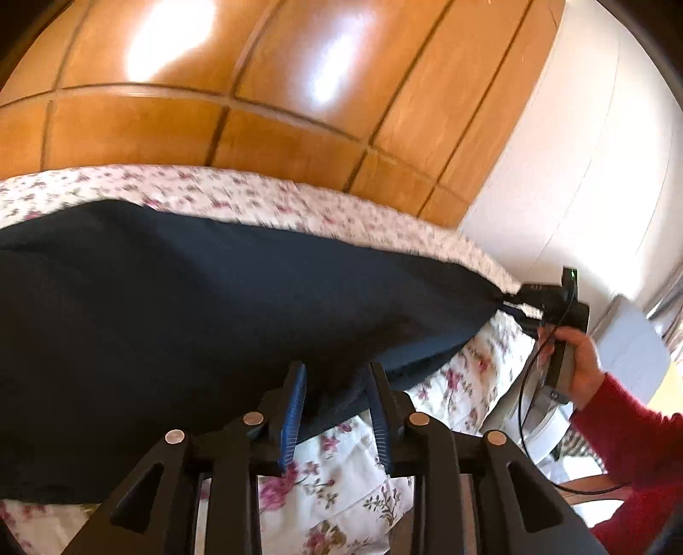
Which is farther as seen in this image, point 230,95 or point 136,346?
point 230,95

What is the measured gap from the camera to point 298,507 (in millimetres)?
101

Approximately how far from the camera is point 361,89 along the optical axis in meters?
0.48

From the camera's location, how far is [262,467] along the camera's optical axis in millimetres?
61

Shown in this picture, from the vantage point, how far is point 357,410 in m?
0.15

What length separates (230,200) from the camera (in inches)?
13.63

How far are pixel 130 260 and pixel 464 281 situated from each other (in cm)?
45.5

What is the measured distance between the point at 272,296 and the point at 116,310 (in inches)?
4.70

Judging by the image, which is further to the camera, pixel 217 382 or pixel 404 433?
pixel 217 382

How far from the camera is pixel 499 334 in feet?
1.25

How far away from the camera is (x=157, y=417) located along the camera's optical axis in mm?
101

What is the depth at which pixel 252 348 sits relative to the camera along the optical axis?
0.525ft

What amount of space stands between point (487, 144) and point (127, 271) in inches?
49.16

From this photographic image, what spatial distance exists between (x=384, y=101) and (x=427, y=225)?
0.46 m

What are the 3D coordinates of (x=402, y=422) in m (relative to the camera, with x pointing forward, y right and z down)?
(0.075, 0.021, 0.040)

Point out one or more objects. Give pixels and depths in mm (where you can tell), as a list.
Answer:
- dark navy pants (192, 299): 163 mm
- flowered bedsheet (448, 384): 230 mm
- red sleeve (632, 461)
- black cable (519, 411)

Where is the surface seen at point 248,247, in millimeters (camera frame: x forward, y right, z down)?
(232, -81, -46)

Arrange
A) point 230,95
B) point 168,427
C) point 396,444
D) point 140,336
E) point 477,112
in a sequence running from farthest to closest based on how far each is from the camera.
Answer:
point 477,112, point 230,95, point 140,336, point 168,427, point 396,444
